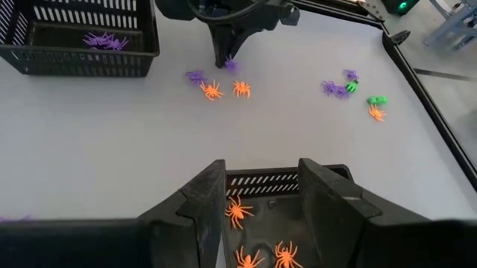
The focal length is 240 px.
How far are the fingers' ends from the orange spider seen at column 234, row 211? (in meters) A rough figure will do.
0.15 meters
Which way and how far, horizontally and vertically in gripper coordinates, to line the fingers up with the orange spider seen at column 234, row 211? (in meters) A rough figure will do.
left: 0.02 meters / down: 0.11 meters
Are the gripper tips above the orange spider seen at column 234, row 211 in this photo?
yes
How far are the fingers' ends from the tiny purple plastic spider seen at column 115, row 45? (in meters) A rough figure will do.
0.30 meters
